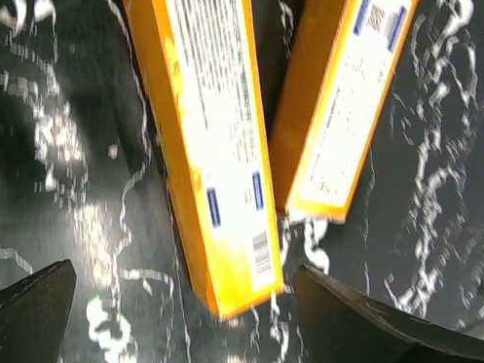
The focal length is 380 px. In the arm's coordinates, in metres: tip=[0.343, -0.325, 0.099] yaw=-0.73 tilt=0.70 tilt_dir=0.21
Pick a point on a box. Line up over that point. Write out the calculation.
Box: pixel (193, 39)
Going straight down, the gripper lands at: (122, 215)
Offset right in the image ≈ 0.022 m
Offset up in the image ≈ 0.091 m
Image right, in the arm's axes = (cos(yaw), sin(yaw)) = (cos(-0.73), sin(-0.73)) = (0.745, -0.667)
Image up, in the arm's axes = (-sin(yaw), cos(yaw)) = (0.667, 0.745)
Move = offset right · image right + offset up · image up = 0.022 · (0.745, -0.667) + 0.091 · (0.667, 0.745) = (0.077, 0.053) m
Target = tip + move = (0.343, -0.325) + (0.077, 0.053) = (0.420, -0.272) m
Distance to move = √(0.077² + 0.053²) = 0.093 m
Lined up before the move (within 0.02 m)? 0.093 ≥ 0.02, so no
